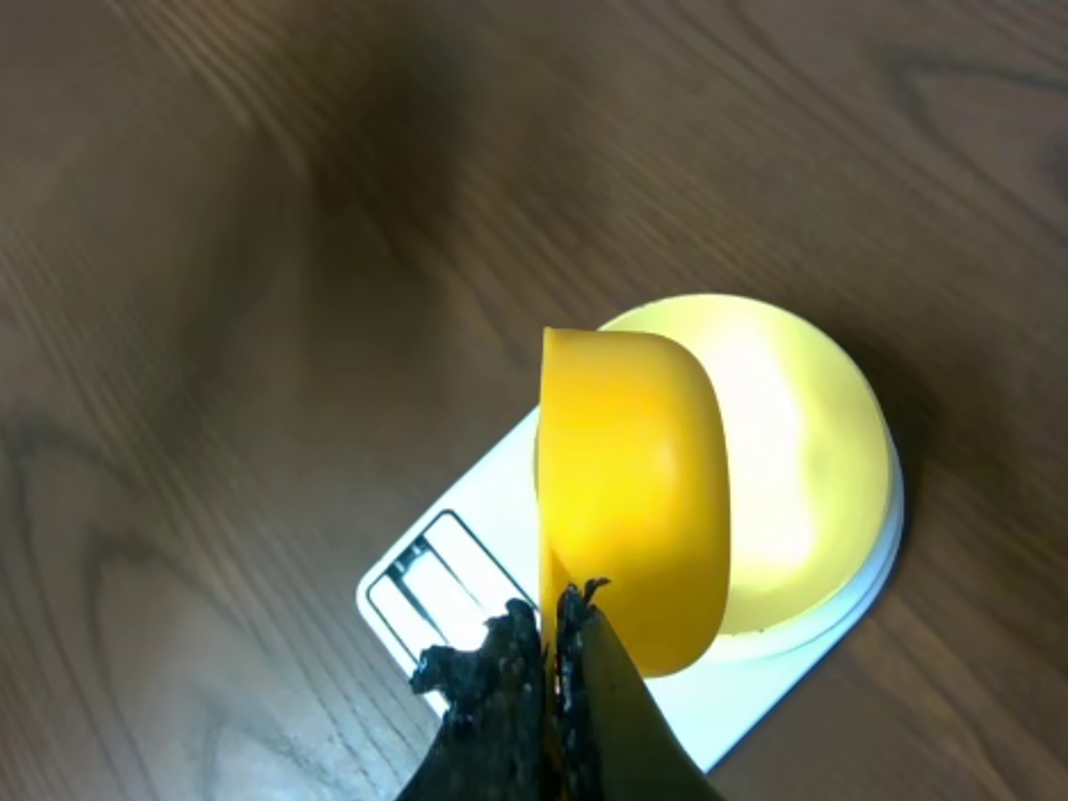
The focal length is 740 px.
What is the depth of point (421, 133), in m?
0.424
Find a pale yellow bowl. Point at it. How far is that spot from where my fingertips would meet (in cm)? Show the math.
Where the fingertips would meet: pixel (525, 678), depth ≈ 9.5 cm
Pale yellow bowl: pixel (811, 464), depth ≈ 27.2 cm
Ahead = object depth − fingertip depth = 27.2 − 9.5 = 17.7 cm
Right of the fingertips ≈ 10.5 cm
Down from the fingertips ≈ -1.4 cm
Distance = √(ahead² + right² + down²) = √(17.7² + 10.5² + (-1.4)²) = 20.6 cm
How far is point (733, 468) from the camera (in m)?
0.288
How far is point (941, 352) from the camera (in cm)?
32.7
